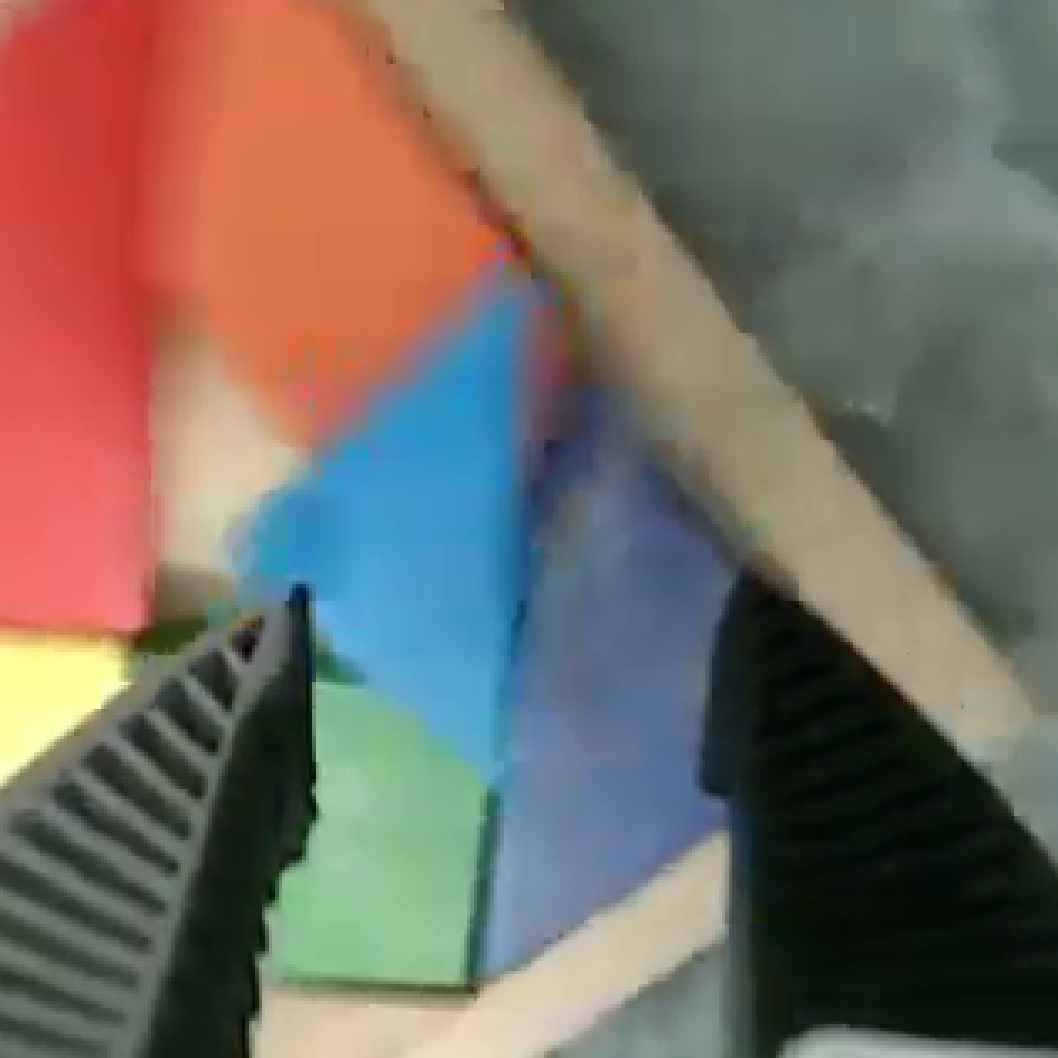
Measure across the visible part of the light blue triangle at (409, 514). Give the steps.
True span ≈ 2.4 cm
Opposite edges: (270, 497), (527, 529)
Span in the image = √((527 - 270)² + (529 - 497)²) = 259 px
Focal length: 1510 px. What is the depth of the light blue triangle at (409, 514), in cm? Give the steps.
Depth = focal length · true span / span in the image = 1510 · 2.4 / 259 = 14.0 cm
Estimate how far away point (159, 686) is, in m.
0.11
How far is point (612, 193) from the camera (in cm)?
13.3
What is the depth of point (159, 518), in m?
0.14
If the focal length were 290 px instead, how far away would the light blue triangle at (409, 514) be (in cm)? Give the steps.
Depth = focal length · true span / span in the image = 290 · 2.4 / 259 = 2.7 cm
